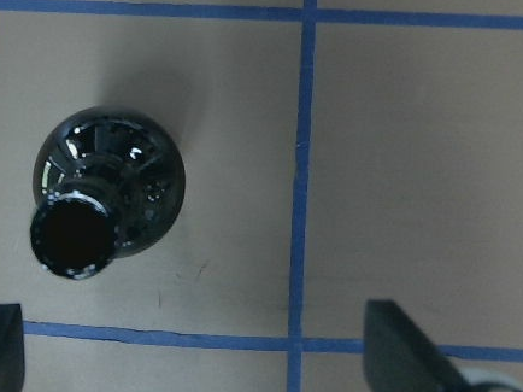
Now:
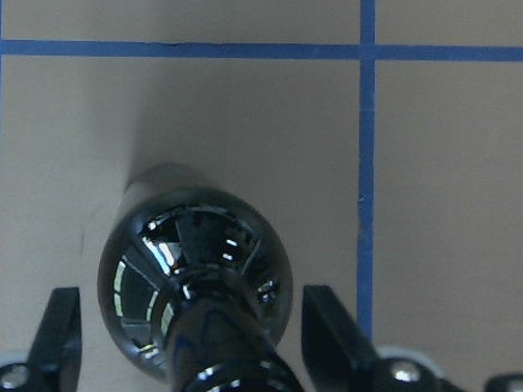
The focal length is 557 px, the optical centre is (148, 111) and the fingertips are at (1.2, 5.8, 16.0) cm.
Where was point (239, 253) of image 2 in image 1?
[141, 158]
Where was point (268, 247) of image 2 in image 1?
[167, 159]
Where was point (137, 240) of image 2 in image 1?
[62, 142]
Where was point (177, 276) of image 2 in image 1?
[83, 159]
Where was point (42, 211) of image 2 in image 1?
[22, 144]
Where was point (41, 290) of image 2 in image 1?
[19, 212]
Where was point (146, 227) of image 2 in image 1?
[72, 131]
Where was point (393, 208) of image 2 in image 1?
[327, 154]
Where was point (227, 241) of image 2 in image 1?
[134, 148]
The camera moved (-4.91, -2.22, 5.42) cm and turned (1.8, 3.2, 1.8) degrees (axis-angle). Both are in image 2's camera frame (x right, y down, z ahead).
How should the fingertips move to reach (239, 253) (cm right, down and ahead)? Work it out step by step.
Match in image 1: (141, 158)
Lens distortion: small
With the camera's turn undone = (141, 158) rotated by (-1.8, -3.2, -1.8) degrees = (112, 176)
Disparity in x = 112 − 239 = -127 px
Pixels from centre = 112 − 148 = -36 px
Depth = (focal length × move right − pixels from centre × move ahead) ÷ disparity = (557 × (-4.91) − (-36) × 5.42) ÷ (-127) = (-2734.87 − (-195.12)) ÷ (-127) = -2539.75 ÷ (-127) = 20.0 cm
Right of the camera = (x − centre x) × depth ÷ focal length = (239 − 148) × 20.0 ÷ 557 = 3.3 cm
Down from the camera = (y − centre y) × depth ÷ focal length = (253 − 111) × 20.0 ÷ 557 = 5.1 cm
Offset = (right, down, depth) − fingertips = (3.3, 5.1, 20.0) − (1.2, 5.8, 16.0) = (2.1, -0.7, 4.0) cm
Between the fingers? no
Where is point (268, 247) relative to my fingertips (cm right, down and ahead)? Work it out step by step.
Match in image 1: (167, 159)
Lens distortion: small
With the camera's turn undone = (167, 159) rotated by (-1.8, -3.2, -1.8) degrees = (138, 177)
Disparity in x = 138 − 268 = -130 px
Pixels from centre = 138 − 148 = -10 px
Depth = (focal length × move right − pixels from centre × move ahead) ÷ disparity = (557 × (-4.91) − (-10) × 5.42) ÷ (-130) = (-2734.87 − (-54.2)) ÷ (-130) = -2680.67 ÷ (-130) = 20.6 cm
Right of the camera = (x − centre x) × depth ÷ focal length = (268 − 148) × 20.6 ÷ 557 = 4.4 cm
Down from the camera = (y − centre y) × depth ÷ focal length = (247 − 111) × 20.6 ÷ 557 = 5.0 cm
Offset = (right, down, depth) − fingertips = (4.4, 5.0, 20.6) − (1.2, 5.8, 16.0) = (3.2, -0.8, 4.6) cm
Between the fingers? no
